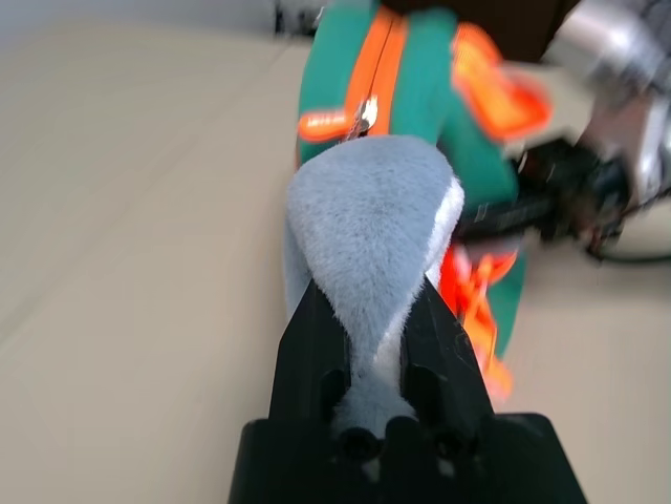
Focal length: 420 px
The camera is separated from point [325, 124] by 19.6 centimeters.
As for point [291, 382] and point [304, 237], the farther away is point [304, 237].
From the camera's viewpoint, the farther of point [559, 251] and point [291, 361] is point [559, 251].
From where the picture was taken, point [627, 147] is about 24.3 centimeters away.
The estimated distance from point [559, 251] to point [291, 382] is 41.0 centimeters.
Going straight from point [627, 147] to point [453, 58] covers 12.5 centimeters.
